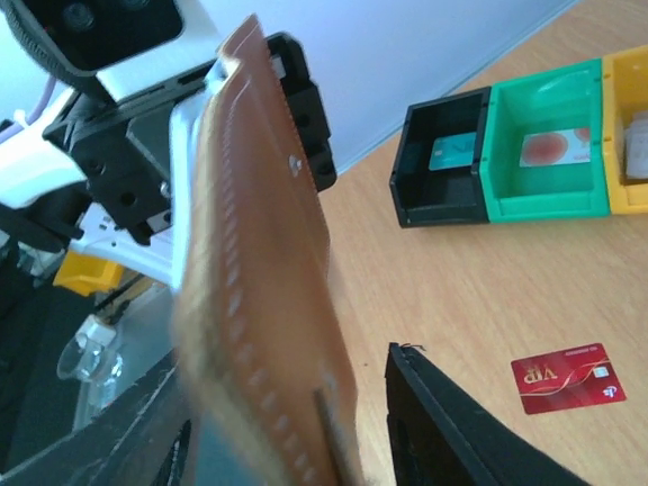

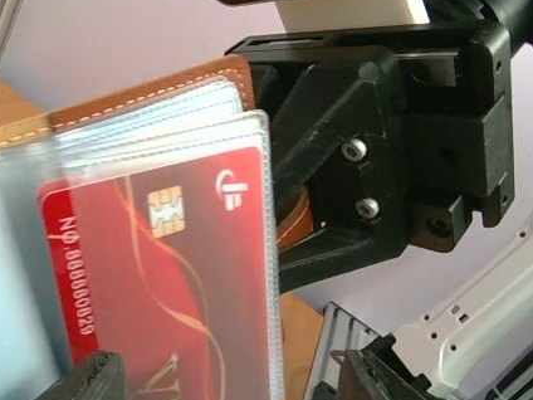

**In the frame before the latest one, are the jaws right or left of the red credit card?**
Left.

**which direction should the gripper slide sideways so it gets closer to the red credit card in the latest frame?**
Left.

